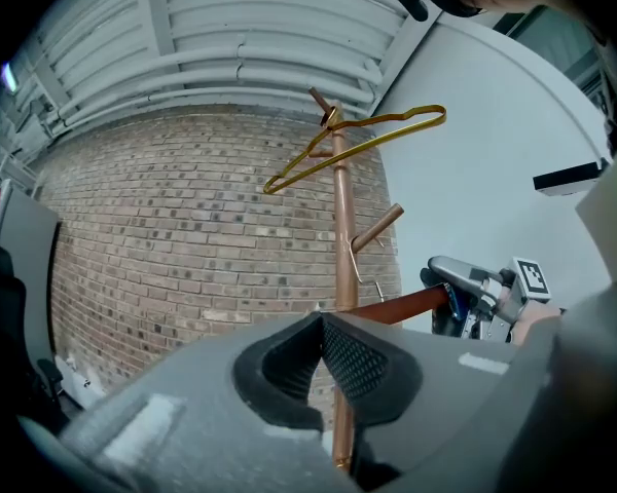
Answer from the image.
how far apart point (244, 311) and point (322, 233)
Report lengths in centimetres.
51.9 cm
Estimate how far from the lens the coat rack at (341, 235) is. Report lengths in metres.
0.219 m
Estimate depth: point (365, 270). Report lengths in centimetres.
78.7 cm
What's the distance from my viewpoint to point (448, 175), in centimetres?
50.9 cm
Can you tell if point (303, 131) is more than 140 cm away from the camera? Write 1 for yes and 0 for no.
0
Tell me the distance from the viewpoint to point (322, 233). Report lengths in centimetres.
77.9 cm
